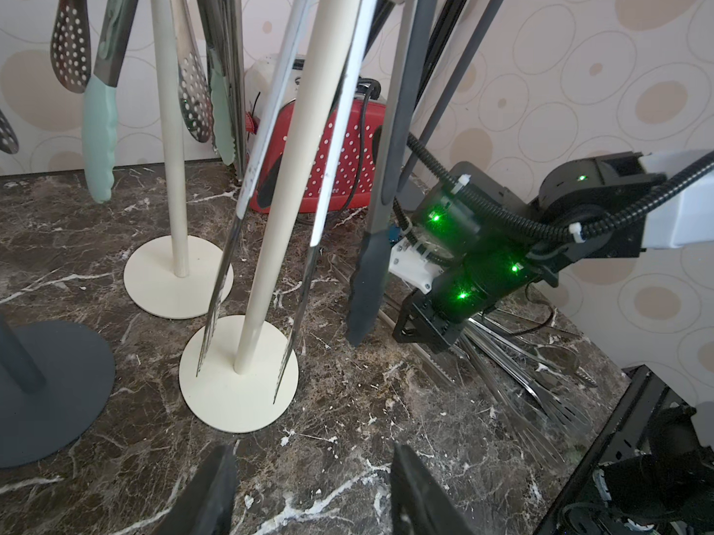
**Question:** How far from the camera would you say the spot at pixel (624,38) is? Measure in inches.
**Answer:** Its depth is about 24.5 inches.

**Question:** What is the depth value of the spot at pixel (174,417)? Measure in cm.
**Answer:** Estimated at 31.5 centimeters.

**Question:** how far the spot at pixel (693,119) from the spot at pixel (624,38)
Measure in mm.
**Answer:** Close to 164 millimeters.

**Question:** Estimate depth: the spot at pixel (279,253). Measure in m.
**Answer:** Approximately 0.238 meters.

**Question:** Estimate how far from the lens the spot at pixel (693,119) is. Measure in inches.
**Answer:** Close to 23.2 inches.

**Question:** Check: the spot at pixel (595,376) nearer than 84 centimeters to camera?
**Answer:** Yes

